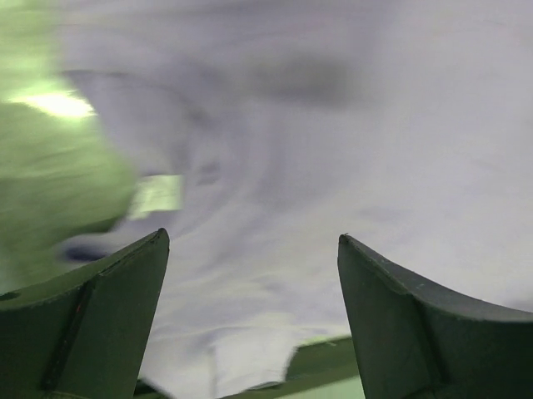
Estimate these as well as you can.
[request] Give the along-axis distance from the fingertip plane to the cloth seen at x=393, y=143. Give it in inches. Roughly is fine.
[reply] Approximately 5 inches.
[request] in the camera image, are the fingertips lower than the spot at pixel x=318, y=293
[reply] No.
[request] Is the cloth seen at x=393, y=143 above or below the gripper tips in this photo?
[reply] Above.
